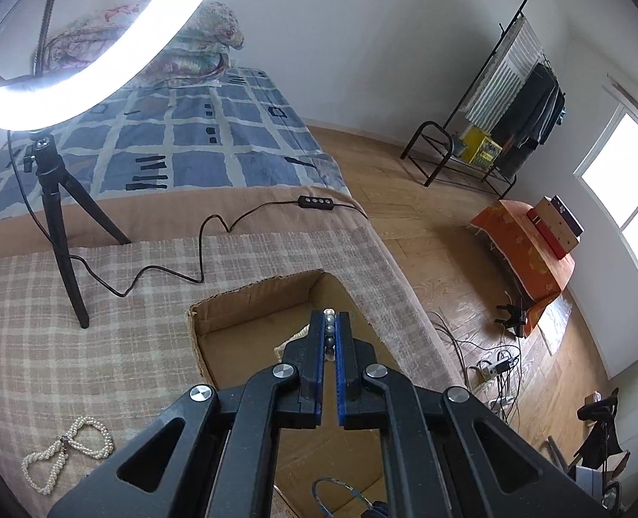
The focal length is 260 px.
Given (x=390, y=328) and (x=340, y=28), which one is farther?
(x=340, y=28)

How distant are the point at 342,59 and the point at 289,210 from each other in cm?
133.5

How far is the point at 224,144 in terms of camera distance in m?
0.533

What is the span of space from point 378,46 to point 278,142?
1.204m

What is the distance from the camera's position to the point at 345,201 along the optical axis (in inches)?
20.86

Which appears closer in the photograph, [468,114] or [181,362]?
[181,362]

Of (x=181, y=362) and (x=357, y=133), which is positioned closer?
(x=181, y=362)

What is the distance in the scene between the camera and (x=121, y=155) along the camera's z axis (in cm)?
39.9

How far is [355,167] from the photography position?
4.522 feet

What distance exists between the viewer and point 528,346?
100.7 cm

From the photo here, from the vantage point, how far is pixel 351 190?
1.208 m

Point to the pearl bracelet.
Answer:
(62, 454)

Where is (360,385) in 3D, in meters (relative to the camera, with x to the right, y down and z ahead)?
(0.012, 0.039, 0.073)

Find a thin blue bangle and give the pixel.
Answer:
[341, 504]

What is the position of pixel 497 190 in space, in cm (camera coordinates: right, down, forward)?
(206.5, -78.2, 246.9)

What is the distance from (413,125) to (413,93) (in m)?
0.316

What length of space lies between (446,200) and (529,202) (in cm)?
149.9

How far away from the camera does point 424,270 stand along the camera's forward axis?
3.399ft

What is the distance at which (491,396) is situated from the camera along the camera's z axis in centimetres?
73.4
